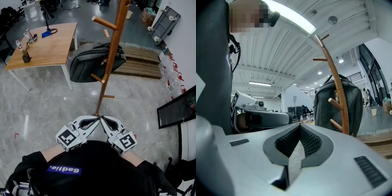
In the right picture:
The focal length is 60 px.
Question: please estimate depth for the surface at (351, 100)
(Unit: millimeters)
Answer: 195

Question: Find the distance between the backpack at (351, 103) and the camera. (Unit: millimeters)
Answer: 191

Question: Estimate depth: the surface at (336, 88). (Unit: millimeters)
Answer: 231

